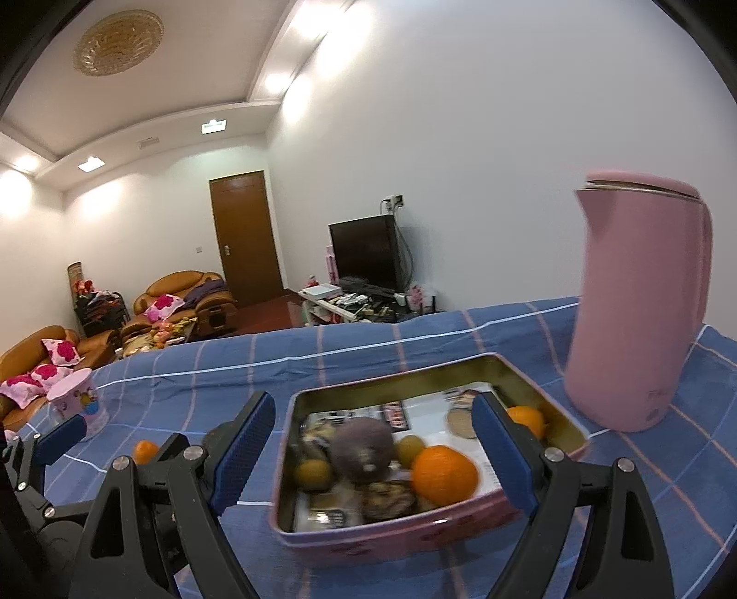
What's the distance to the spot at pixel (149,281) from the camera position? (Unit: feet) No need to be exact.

From where the picture was taken, the spot at pixel (149,281) is about 10 ft away.

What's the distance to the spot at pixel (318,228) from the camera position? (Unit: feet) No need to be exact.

Along the camera's viewing axis, the spot at pixel (318,228) is 9 ft out.

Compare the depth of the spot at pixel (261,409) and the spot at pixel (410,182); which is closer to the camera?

Weighing the spot at pixel (261,409) against the spot at pixel (410,182) for camera distance, the nearer is the spot at pixel (261,409).

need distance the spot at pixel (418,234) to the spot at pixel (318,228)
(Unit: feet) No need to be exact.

distance from the spot at pixel (418,234) to the spot at pixel (318,228) is roughly 5 ft

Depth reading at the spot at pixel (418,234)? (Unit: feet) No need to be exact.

The scene depth at the spot at pixel (418,234) is 5 ft.

